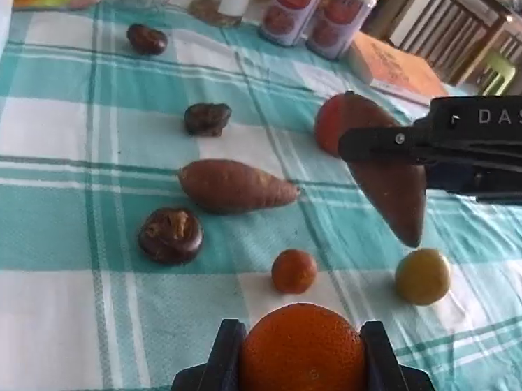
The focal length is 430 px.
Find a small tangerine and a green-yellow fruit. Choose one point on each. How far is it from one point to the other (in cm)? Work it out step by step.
Small tangerine: at (295, 271), depth ≈ 29.5 cm
Green-yellow fruit: at (421, 275), depth ≈ 33.8 cm
Offset across the image ≈ 10.2 cm
Depth offset = 33.8 − 29.5 = 4.3 cm
Total distance = √(offset across the image² + depth offset²) = √(10.2² + 4.3²) = 11.1 cm
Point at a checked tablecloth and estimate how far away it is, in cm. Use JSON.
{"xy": [52, 339], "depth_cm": 20.5}
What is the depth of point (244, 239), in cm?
32.2
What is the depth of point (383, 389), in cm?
8.5
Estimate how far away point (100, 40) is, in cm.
41.0
